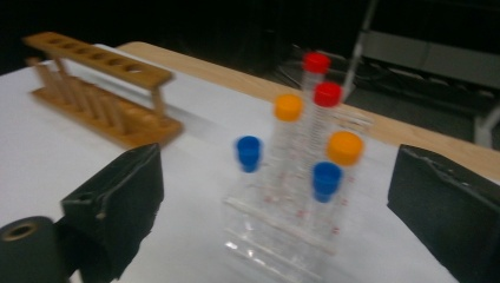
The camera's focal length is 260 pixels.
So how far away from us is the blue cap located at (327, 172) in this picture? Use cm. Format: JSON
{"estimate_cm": 14.1}
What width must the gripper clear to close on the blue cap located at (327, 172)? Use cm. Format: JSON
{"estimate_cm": 1.4}
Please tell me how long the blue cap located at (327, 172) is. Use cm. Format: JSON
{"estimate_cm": 2.3}
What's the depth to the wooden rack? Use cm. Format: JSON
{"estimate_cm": 32.3}
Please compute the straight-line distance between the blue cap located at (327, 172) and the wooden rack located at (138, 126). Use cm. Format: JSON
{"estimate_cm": 26.1}
